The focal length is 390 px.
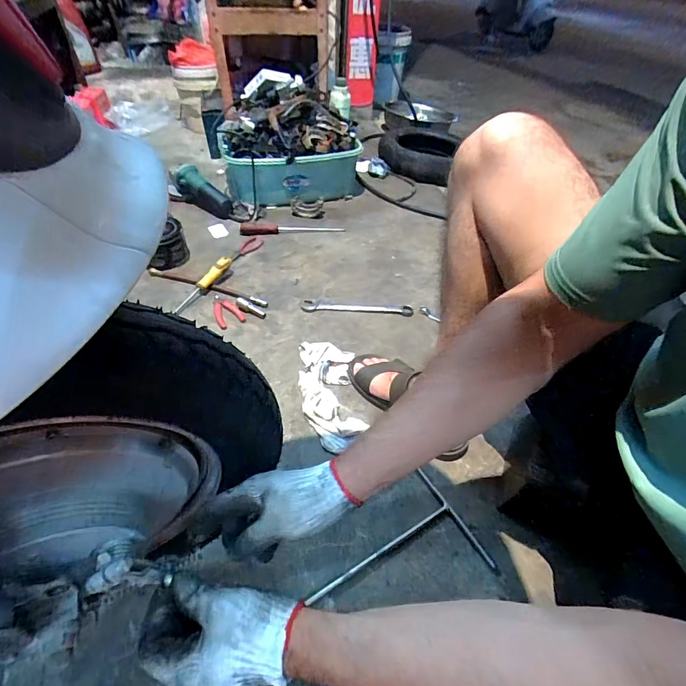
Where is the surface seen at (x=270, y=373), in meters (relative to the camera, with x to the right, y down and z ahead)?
(-0.146, 0.061, 0.783)

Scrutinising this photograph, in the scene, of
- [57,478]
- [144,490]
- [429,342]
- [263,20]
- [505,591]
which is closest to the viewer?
[57,478]

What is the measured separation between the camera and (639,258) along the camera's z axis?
26.6cm

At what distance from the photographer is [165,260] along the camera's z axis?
39.98 inches

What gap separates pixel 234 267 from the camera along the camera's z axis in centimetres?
102.8

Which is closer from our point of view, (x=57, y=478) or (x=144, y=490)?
(x=57, y=478)

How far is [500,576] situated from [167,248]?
99.9 centimetres

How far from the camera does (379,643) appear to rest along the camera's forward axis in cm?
27.6

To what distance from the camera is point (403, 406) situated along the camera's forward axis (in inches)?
14.47

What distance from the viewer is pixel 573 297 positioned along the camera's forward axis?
0.306 metres

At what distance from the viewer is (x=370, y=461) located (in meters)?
0.352

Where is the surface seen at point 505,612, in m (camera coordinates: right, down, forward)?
(0.114, 0.188, 0.270)

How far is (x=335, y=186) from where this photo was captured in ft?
4.286

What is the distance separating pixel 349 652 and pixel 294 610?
0.057 m

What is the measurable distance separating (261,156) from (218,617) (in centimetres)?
115.1

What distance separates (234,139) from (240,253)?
41.5 cm

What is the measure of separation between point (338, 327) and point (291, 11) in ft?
3.446

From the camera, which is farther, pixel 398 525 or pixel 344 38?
pixel 344 38

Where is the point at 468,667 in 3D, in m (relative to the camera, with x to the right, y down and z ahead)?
(0.080, 0.207, 0.247)

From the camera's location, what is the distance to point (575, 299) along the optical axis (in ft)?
1.003

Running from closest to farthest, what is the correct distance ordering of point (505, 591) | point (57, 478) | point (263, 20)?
point (57, 478) < point (505, 591) < point (263, 20)

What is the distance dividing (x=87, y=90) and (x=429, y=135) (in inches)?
60.68

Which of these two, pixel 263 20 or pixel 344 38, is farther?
pixel 344 38
